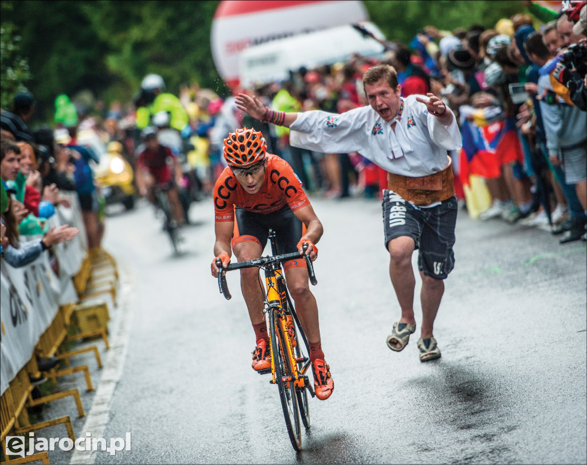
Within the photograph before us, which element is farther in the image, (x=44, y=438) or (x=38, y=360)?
(x=38, y=360)

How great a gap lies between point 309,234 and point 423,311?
2679mm

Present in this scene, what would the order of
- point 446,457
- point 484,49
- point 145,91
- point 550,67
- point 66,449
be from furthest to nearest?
point 145,91 > point 484,49 > point 550,67 > point 66,449 > point 446,457

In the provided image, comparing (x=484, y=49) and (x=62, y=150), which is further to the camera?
(x=62, y=150)

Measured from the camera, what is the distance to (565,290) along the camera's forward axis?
1620 centimetres

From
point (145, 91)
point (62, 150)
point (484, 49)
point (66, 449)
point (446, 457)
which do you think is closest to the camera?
point (446, 457)

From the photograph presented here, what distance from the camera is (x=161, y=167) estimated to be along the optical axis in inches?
1331

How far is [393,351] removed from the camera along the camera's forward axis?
15.3 m

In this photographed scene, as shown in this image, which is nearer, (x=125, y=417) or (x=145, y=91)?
(x=125, y=417)

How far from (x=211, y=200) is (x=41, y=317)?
32.4 m

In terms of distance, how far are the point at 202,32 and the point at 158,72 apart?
5560 mm

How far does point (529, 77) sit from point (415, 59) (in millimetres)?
9387

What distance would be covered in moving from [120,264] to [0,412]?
19.5 m

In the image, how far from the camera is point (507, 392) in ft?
38.7

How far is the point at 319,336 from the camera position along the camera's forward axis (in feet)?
41.0

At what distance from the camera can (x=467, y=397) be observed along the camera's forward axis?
39.4 ft

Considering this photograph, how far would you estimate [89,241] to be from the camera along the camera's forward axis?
101ft

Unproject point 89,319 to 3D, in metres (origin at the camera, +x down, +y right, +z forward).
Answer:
(1.07, -2.51, 21.62)

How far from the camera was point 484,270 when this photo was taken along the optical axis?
1964 centimetres

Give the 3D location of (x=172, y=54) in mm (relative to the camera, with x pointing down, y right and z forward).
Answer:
(-7378, -5034, 73062)

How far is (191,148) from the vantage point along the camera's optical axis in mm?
41500

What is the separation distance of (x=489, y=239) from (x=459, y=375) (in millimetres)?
9924

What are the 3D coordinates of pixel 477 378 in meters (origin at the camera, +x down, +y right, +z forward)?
(1.05, 1.33, 12.72)
